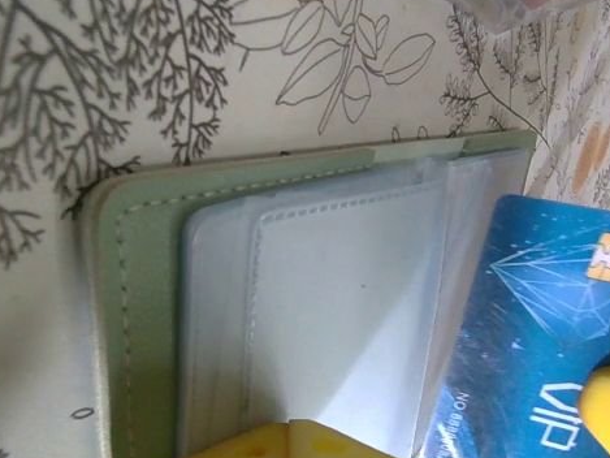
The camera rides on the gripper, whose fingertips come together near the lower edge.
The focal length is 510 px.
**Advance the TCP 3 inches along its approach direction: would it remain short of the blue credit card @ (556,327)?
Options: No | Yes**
No

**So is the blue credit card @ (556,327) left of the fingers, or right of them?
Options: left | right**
right

